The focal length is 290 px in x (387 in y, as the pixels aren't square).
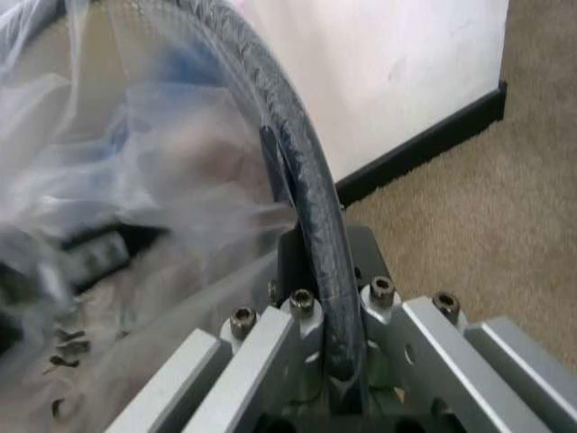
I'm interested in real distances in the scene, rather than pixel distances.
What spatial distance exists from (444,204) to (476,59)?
0.175m

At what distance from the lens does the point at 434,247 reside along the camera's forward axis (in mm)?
450

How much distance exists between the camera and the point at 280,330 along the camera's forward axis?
0.246 ft

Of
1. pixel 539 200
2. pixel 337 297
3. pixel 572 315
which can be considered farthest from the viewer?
pixel 539 200

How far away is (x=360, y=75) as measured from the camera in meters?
0.422

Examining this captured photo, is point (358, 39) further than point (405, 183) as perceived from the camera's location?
No

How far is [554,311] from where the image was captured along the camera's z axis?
13.76 inches

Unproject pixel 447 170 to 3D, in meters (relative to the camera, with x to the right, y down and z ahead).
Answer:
(0.284, -0.065, 0.507)

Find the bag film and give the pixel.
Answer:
[135, 180]

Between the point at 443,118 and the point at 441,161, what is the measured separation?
57mm

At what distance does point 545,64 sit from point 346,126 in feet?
1.388

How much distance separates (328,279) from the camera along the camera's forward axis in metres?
0.087

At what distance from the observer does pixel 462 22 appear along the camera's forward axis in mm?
416

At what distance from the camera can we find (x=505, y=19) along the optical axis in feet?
1.411

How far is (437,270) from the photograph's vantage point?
42.9cm

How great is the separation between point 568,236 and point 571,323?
0.097 meters

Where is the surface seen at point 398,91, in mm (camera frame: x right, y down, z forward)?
(175, -149, 451)

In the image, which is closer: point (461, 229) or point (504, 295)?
point (504, 295)
